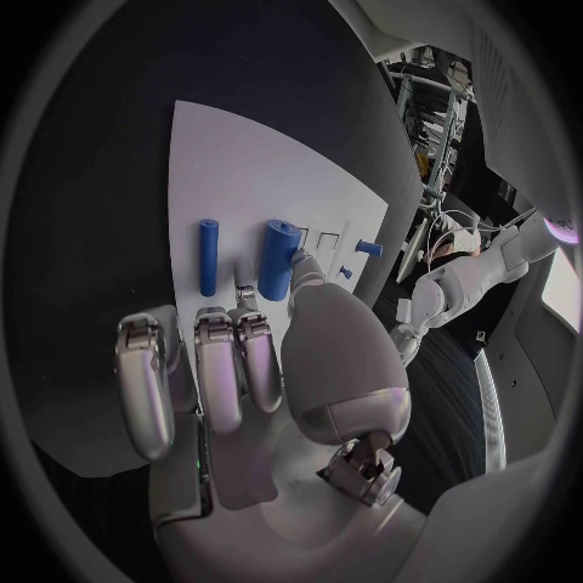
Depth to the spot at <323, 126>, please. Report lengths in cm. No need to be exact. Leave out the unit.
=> 13
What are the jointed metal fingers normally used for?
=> Gripping and handling objects
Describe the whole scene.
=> A silver robotic hand reaches over a dark table with a white board on it. Several blue cylindrical pieces of different sizes are on the board. Another robot arm is on the right, with a metal frame and cables in the background.
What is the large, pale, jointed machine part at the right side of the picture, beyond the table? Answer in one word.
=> Arm
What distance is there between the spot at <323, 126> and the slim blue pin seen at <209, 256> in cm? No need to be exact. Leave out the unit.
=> 15
